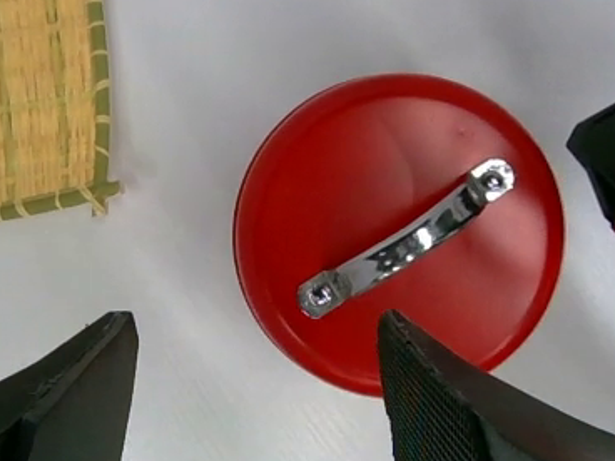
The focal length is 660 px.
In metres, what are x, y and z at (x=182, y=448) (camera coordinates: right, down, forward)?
(-0.071, 0.125, 0.366)

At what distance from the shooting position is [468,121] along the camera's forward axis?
8.32 inches

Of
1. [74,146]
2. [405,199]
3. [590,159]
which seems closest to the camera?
[405,199]

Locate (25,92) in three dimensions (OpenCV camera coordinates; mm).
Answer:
(-160, -79, 359)

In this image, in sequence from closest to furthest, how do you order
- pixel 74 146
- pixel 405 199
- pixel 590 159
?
pixel 405 199, pixel 590 159, pixel 74 146

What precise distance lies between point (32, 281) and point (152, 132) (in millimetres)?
111

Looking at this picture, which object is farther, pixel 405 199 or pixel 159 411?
pixel 159 411

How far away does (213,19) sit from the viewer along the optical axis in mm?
368

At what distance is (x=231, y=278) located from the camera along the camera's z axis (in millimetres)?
367

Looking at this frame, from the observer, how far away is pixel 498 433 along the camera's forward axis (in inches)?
3.23

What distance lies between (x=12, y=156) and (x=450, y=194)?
263mm

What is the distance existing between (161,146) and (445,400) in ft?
0.974

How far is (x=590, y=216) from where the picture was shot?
1.224ft

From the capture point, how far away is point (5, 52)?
360 millimetres

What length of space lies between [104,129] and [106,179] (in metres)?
0.029

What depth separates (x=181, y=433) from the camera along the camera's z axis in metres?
0.366

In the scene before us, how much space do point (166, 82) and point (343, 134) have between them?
0.190 meters

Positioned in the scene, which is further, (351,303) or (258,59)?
(258,59)

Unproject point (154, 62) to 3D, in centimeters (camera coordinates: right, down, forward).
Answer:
(-8.7, -9.6, 36.7)

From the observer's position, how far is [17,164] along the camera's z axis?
1.170ft

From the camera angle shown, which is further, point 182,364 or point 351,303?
point 182,364

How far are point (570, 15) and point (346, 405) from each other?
24.8 centimetres

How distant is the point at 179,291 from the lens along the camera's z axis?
1.201 ft
